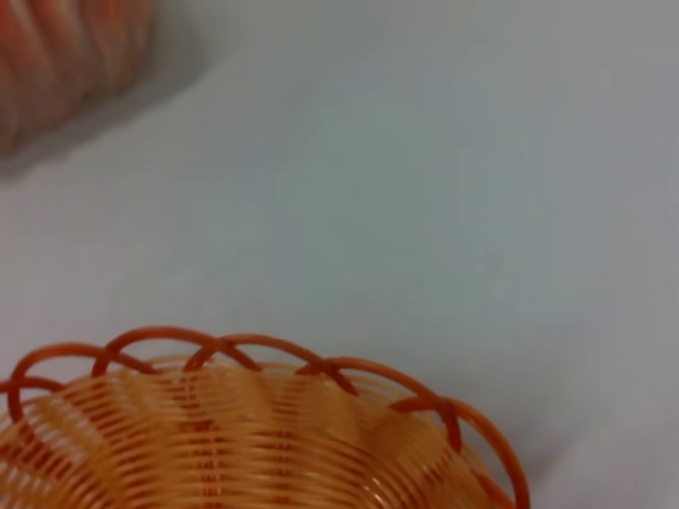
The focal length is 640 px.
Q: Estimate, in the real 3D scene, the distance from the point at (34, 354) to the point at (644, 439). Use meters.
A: Roughly 0.199 meters in a straight line.
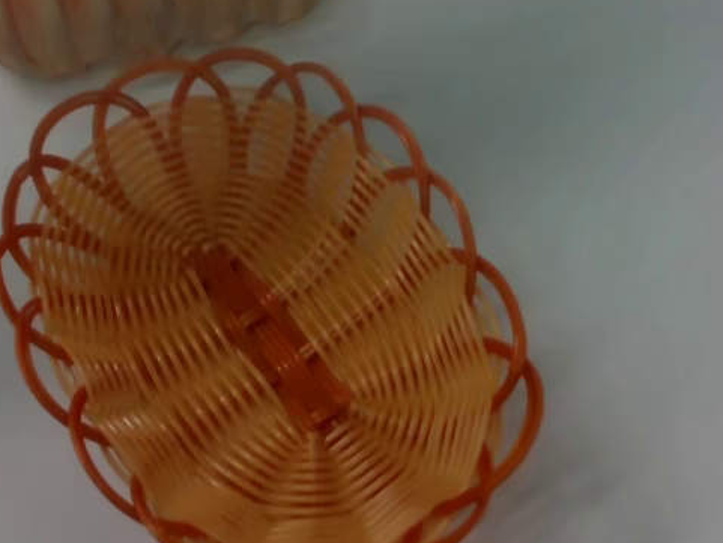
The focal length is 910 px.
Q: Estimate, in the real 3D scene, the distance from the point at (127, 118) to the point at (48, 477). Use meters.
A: Roughly 0.116 meters in a straight line.
